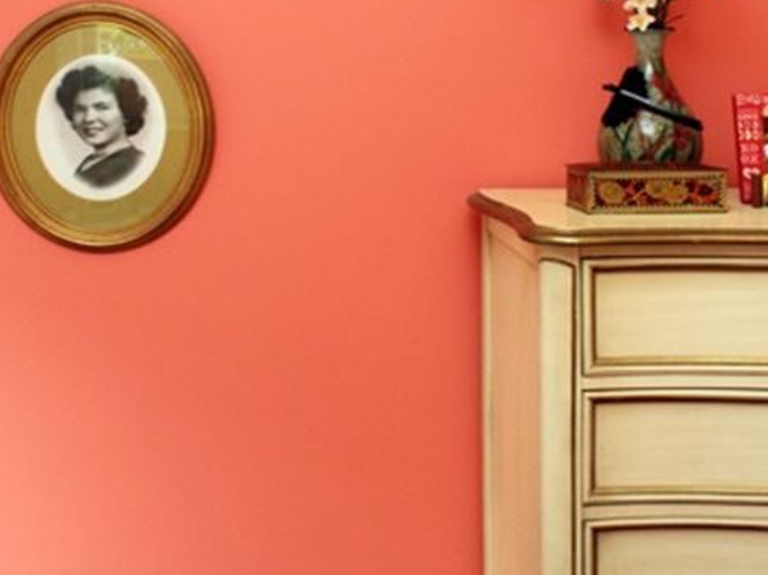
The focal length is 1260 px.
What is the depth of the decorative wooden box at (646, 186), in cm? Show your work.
Opposite edges: (565, 189), (727, 189)
Actual span ≈ 30.2 cm
Span in pixels = 727 − 565 = 162 px
Distance from the camera = focal length × actual span ÷ span in pixels = 1260 × 30.2 ÷ 162 = 234.9 cm
